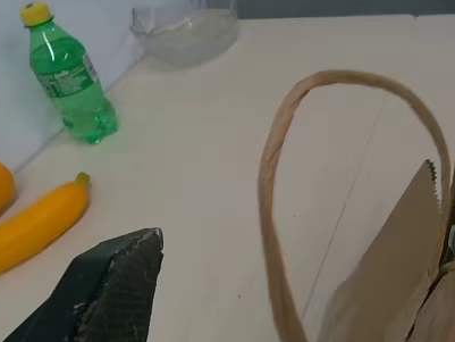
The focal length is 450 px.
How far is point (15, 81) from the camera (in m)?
0.52
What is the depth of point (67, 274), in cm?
7.5
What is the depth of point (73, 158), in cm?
53.6
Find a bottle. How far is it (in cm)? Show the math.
Location: (60, 61)
Edges: (30, 3), (99, 141)
Apparent size = sqrt((99 - 30)^2 + (141 - 3)^2) = 154 px
Actual size ≈ 16.5 cm
Distance from the camera = focal length * actual size / apparent size = 450 * 16.5 / 154 = 48.2 cm
